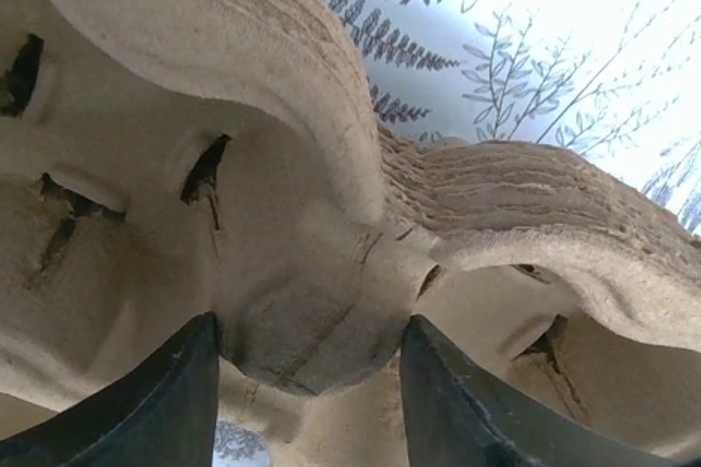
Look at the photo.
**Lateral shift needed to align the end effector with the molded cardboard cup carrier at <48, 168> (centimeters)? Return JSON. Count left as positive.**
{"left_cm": 6.3}

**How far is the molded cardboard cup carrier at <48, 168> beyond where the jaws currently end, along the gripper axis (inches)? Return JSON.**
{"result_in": 1.3}

